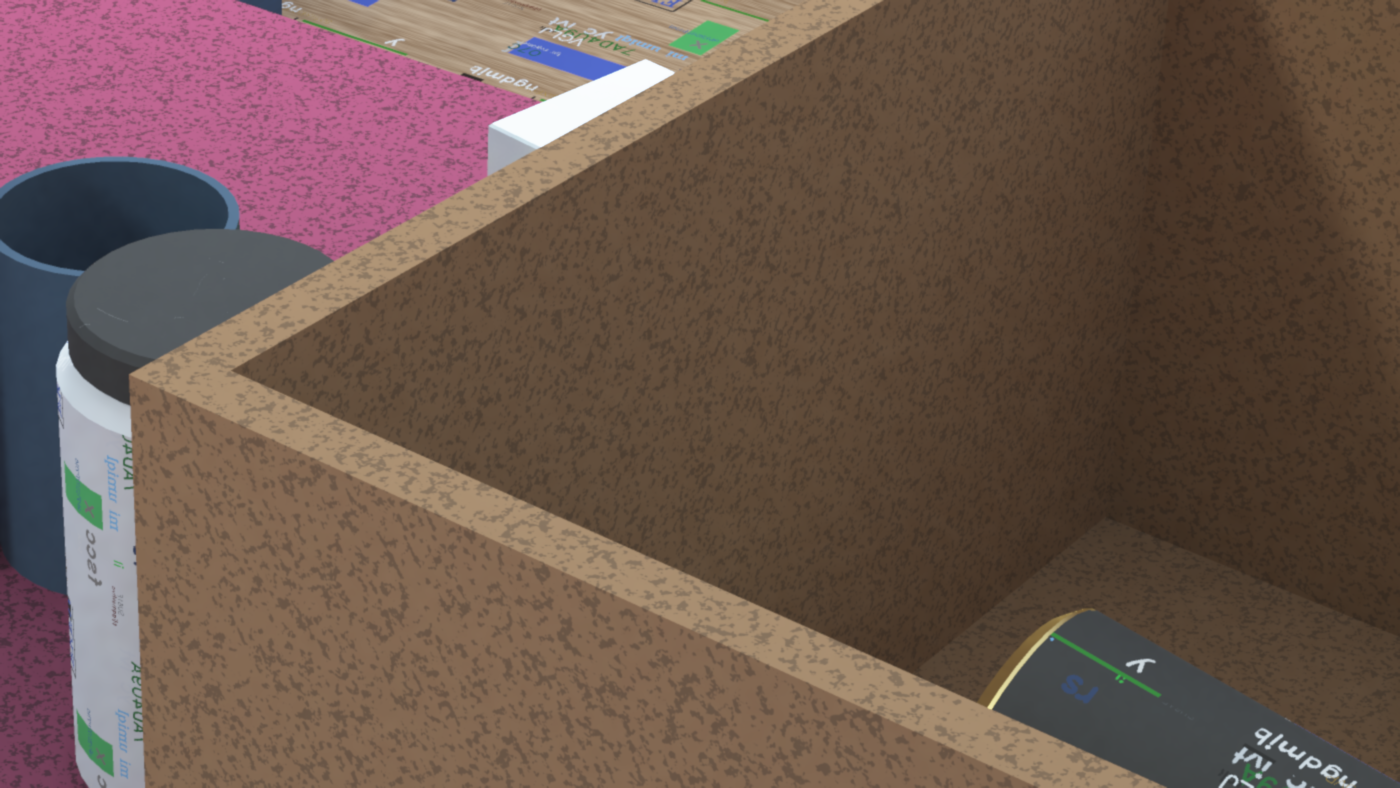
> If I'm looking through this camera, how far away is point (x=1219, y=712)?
826 millimeters
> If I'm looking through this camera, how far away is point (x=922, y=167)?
913 millimeters
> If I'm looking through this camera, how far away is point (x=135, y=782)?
929 millimeters
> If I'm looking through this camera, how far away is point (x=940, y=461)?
978 millimeters
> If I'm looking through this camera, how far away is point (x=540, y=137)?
1150 millimeters
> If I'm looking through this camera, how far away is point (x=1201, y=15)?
993 millimeters
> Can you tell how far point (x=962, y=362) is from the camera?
969 millimeters
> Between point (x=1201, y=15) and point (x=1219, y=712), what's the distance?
242 millimeters
